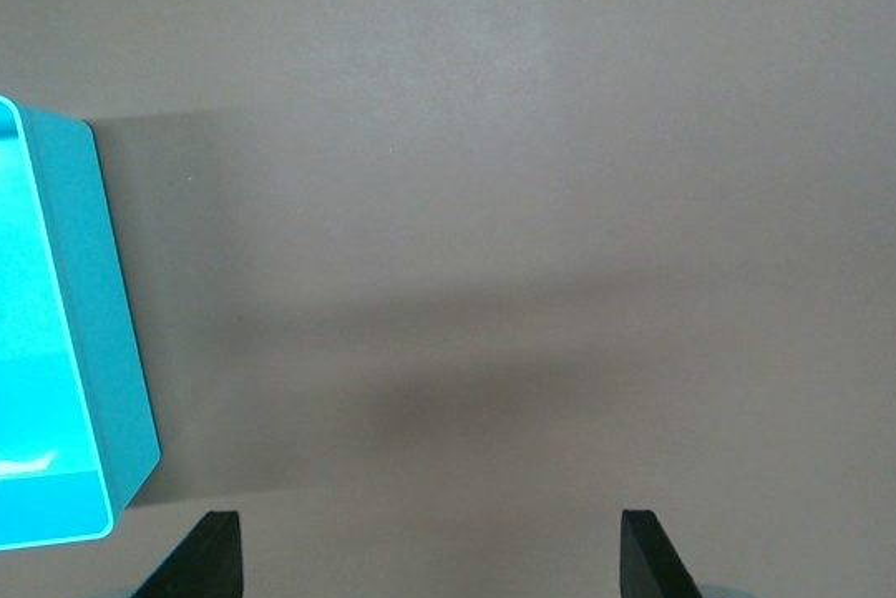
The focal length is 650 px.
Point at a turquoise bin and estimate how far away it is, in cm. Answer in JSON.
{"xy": [47, 431], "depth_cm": 56.7}
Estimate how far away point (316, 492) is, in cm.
58.3
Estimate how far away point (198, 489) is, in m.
0.581
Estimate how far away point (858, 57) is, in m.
0.517
